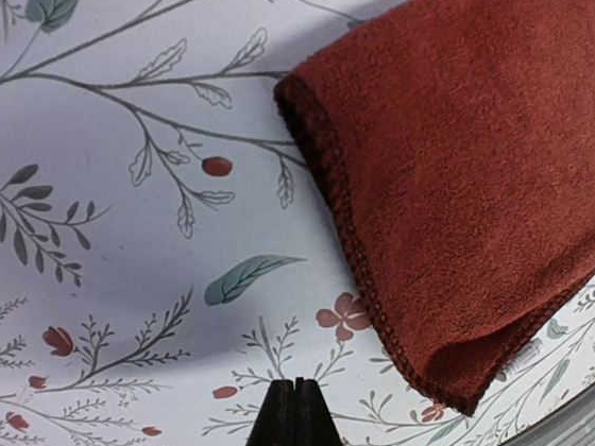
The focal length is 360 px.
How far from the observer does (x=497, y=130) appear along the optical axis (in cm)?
10.4

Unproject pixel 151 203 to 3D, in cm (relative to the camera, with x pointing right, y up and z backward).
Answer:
(-4.0, 0.5, -9.4)

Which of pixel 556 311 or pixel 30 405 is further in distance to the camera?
pixel 556 311

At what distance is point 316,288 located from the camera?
0.366 feet

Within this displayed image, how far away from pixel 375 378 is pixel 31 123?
0.473ft

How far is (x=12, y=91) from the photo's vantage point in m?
0.076

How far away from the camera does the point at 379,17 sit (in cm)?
8.3

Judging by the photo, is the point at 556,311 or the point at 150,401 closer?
the point at 150,401

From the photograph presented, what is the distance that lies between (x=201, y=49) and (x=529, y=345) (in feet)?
0.611

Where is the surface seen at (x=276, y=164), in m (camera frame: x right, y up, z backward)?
(-0.006, 0.016, -0.098)

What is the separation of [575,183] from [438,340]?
87 millimetres

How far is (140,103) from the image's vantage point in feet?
0.283

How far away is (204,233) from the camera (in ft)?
0.326

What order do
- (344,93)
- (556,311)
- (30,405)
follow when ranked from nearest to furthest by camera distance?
(344,93), (30,405), (556,311)

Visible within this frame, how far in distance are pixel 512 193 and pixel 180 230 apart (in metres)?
0.111

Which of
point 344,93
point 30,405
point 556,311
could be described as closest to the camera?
point 344,93

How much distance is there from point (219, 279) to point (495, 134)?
9.9cm

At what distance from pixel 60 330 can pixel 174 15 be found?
103 mm

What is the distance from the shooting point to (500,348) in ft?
0.402

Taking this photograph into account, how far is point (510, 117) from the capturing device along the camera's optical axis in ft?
0.342

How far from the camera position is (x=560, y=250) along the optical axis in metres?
0.126

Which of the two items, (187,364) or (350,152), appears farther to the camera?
(187,364)

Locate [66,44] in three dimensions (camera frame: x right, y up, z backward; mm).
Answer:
(-63, 48, -76)
